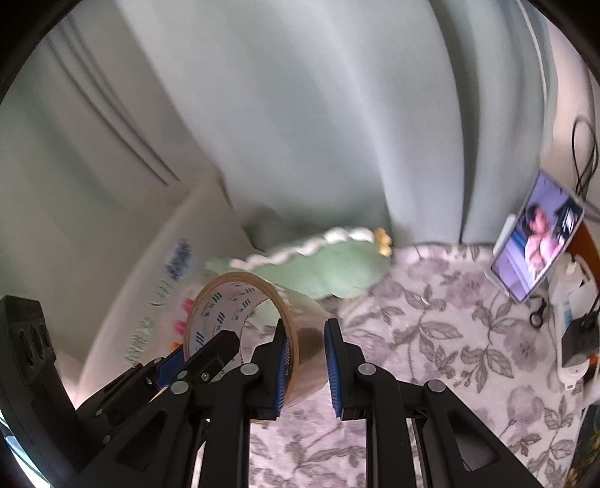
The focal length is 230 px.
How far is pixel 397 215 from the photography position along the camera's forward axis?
0.300 meters

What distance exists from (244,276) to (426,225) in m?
0.275

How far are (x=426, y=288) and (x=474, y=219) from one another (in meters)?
0.127

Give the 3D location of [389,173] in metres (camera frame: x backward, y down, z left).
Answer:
(-0.254, -0.107, -0.108)

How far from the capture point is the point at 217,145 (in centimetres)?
29.1

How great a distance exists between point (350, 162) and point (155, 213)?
0.441m

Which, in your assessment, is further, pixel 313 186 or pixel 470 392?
pixel 313 186

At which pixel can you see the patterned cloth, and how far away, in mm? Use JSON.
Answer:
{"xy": [450, 356], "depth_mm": 202}

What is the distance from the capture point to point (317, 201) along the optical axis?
1.053 feet

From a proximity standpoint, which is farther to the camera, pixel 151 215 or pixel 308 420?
pixel 151 215

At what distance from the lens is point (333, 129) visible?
0.225 m

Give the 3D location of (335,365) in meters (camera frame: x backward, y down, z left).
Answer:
(-0.081, 0.041, -0.013)

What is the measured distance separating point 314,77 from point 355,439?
38.3cm

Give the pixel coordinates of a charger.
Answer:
(578, 338)

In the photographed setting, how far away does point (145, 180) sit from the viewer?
1.305 ft

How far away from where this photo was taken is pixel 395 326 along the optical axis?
25.9cm

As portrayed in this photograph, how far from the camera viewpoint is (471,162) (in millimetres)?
194

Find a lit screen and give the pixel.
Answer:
(536, 240)

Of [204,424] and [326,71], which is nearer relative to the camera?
[204,424]

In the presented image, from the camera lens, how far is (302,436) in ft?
0.701
